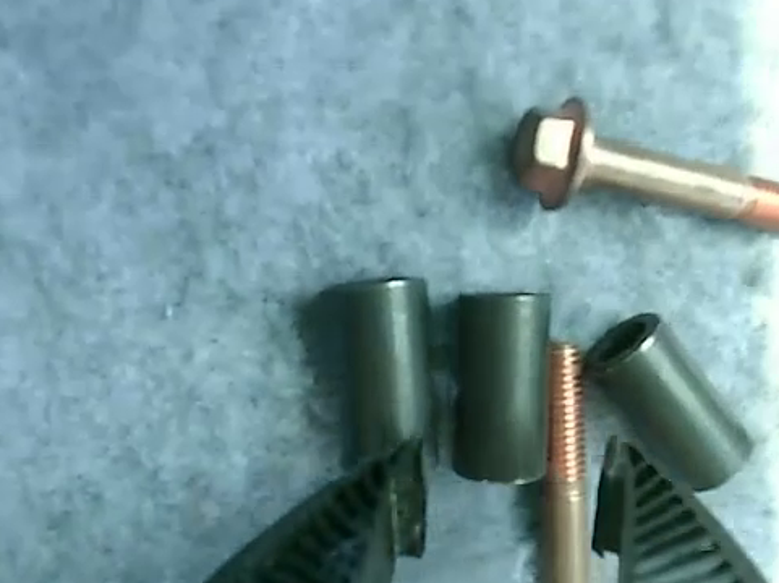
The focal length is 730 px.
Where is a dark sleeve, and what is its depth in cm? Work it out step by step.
Position in the image: (498, 386)
Edges: (499, 481), (503, 293)
Size in the image = sqrt((503 - 499)^2 + (481 - 293)^2) = 188 px
Physical size ≈ 3.4 cm
Distance from the camera = focal length * physical size / size in the image = 730 * 3.4 / 188 = 13.2 cm
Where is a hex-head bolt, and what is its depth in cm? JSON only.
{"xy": [671, 188], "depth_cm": 13.7}
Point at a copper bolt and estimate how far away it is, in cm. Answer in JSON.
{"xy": [564, 488], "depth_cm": 14.1}
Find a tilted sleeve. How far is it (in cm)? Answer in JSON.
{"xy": [668, 399], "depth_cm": 13.7}
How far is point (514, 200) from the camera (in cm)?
14.0
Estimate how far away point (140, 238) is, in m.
0.125
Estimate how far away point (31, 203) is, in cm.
12.1
